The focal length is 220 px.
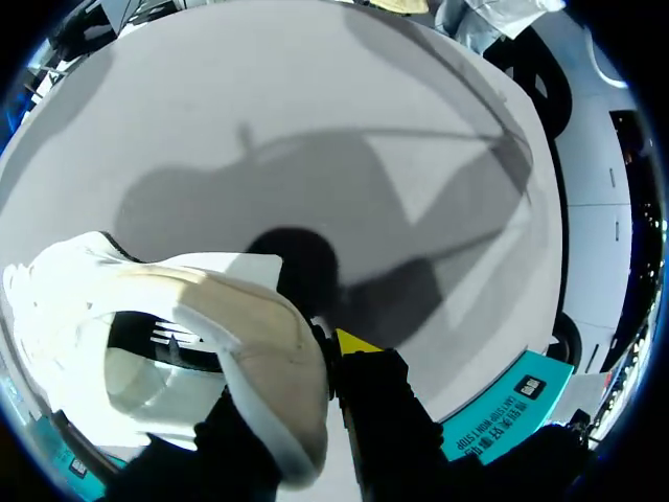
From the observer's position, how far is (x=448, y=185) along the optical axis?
19.2 centimetres

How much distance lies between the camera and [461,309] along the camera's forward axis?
0.21 m

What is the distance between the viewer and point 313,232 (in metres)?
0.16

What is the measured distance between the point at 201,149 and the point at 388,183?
0.15 meters

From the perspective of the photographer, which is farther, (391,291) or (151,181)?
(391,291)

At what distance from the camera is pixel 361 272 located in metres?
0.17

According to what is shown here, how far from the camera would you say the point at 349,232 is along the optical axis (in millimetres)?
166

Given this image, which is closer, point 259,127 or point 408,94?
point 259,127

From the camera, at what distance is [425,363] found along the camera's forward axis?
0.643 feet

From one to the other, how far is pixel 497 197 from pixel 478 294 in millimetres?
129

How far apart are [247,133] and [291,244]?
0.09 m

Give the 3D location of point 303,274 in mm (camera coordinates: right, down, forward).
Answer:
(-17, 17, 157)

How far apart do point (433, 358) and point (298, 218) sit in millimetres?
198

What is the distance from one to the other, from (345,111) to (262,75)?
8.0 cm

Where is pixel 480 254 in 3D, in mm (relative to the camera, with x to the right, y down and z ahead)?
(175, 5, 211)

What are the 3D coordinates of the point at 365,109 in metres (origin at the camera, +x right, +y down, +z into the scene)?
(0.033, -0.124, 0.165)

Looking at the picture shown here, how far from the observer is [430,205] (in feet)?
0.61

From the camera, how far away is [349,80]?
15.9 cm

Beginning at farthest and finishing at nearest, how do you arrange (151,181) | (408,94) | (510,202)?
1. (510,202)
2. (408,94)
3. (151,181)

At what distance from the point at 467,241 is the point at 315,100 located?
0.20m

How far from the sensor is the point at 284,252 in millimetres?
153

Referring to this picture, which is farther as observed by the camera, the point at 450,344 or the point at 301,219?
the point at 450,344

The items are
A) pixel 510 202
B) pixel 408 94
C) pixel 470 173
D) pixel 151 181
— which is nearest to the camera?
pixel 151 181
